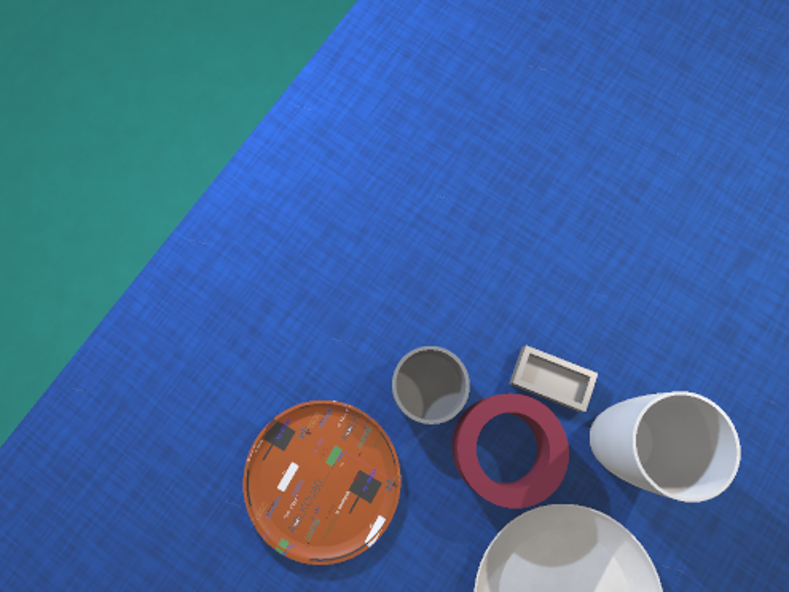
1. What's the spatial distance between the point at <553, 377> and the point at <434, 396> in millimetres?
137mm
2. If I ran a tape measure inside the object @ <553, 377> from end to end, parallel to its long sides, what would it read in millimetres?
71mm
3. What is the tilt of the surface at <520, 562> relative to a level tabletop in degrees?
0°
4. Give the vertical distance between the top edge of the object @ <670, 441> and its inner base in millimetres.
131mm
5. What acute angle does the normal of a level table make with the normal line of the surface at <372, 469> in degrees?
0°
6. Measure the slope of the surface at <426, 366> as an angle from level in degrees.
0°
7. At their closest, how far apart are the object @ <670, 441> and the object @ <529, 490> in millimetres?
32mm
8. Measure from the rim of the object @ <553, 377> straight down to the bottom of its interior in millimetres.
13mm
